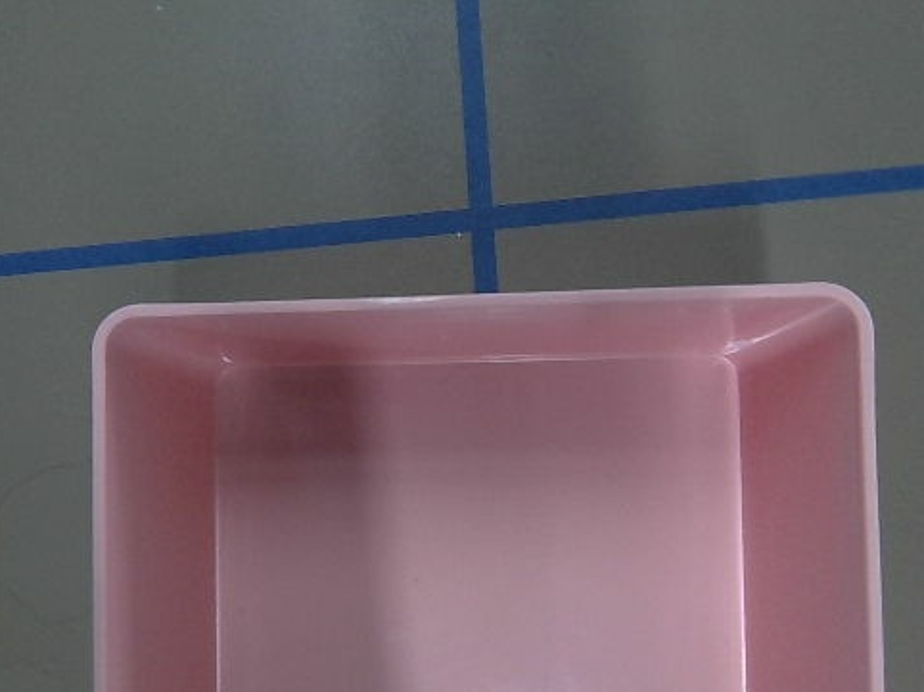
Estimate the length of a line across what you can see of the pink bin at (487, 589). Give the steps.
Real span ≈ 24.5 cm
Edge pixels: (99, 589), (879, 585)
Apparent span = √((879 - 99)² + (589 - 585)²) = 780 px
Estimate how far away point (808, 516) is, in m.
0.308
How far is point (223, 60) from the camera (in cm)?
39.7
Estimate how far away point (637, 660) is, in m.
0.370
